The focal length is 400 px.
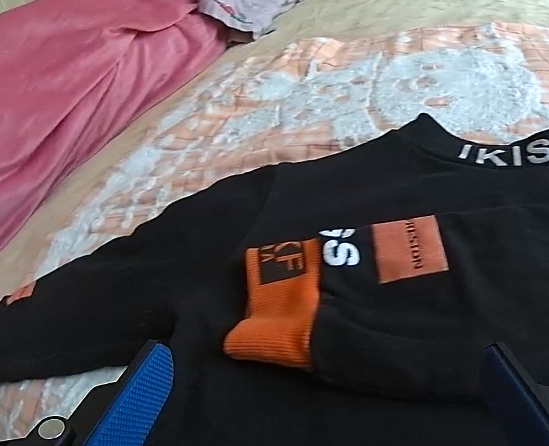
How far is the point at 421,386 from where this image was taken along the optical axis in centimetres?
15.7

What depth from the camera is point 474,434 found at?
0.140 m

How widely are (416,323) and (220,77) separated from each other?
532 millimetres

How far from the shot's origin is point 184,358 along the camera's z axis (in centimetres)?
21.4

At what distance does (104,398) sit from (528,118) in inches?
14.71

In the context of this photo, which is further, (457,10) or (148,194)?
(457,10)

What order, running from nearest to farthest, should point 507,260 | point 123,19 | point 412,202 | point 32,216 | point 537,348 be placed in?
1. point 537,348
2. point 507,260
3. point 412,202
4. point 32,216
5. point 123,19

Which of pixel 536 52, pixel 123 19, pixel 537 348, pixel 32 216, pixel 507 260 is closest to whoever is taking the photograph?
pixel 537 348

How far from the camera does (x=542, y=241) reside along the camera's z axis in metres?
0.194

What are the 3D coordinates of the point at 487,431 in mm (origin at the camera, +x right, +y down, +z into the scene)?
(92, 93, 138)

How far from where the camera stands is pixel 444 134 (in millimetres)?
283

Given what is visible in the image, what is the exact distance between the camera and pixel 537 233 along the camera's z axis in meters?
0.198

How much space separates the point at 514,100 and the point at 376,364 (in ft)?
1.014

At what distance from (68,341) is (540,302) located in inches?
12.73

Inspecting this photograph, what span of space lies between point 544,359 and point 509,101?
0.916 ft

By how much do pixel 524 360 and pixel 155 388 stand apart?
0.517 ft

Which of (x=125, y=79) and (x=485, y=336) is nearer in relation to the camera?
(x=485, y=336)

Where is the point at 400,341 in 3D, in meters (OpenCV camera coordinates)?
(0.058, 0.056, 0.172)

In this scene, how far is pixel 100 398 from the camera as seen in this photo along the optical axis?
0.273ft

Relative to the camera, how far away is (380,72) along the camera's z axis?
44.0 cm

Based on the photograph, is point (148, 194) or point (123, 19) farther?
point (123, 19)

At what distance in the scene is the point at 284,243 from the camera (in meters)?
0.249

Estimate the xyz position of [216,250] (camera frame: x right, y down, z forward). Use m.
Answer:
(-0.042, 0.020, 0.278)
